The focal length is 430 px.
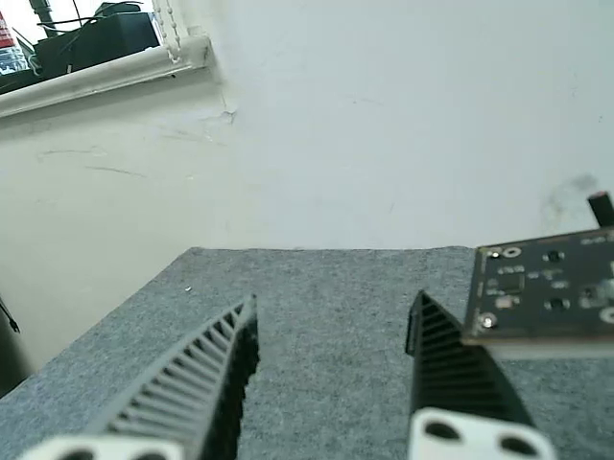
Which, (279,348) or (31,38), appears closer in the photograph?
(279,348)

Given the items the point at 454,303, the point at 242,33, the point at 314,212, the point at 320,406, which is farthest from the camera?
the point at 314,212

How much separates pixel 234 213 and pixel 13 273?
0.607 metres

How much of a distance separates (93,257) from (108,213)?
118mm

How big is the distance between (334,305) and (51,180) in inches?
20.23

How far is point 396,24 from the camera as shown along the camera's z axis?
1.274ft

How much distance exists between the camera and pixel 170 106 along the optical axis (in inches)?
20.80

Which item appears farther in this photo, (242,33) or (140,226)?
(140,226)

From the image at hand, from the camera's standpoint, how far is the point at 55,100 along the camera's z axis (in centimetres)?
60.0

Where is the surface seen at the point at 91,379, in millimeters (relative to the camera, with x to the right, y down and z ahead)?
(-201, 139, 409)

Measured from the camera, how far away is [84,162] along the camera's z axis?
626mm

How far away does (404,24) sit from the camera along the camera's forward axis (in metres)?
0.386

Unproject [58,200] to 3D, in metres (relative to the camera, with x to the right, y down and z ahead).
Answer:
(-0.396, -0.049, 0.695)

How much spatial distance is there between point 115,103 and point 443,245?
44.4cm

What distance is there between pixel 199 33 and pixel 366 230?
0.939 ft

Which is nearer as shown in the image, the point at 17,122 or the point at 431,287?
the point at 431,287

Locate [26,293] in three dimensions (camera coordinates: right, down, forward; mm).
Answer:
(-578, 129, 898)

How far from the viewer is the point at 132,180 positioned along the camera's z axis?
0.607m

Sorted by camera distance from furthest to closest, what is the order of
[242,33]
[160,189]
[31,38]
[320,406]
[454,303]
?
[31,38], [160,189], [242,33], [454,303], [320,406]

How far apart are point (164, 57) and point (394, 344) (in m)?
0.394

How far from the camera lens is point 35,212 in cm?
74.3

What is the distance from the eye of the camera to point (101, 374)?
41.2 cm

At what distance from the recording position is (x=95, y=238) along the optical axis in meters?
0.699
